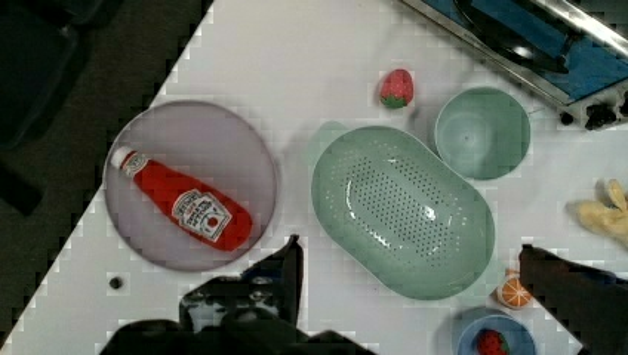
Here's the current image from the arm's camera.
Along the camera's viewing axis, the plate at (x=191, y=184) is 49 centimeters out.
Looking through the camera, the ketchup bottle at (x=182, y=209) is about 48 centimeters away.
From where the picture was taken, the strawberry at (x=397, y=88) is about 50 centimeters away.
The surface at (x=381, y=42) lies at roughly 53 centimeters from the camera.
